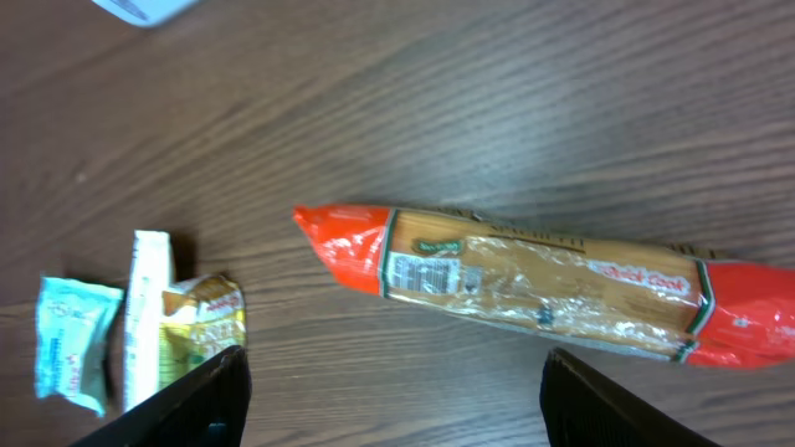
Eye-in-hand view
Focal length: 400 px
Would a person carrying the teal packet over to the barcode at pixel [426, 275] have to move it toward the right or the left side of the photo?

right

Is the teal packet supposed to come closer to the camera or go farther from the camera to get to the barcode?

closer

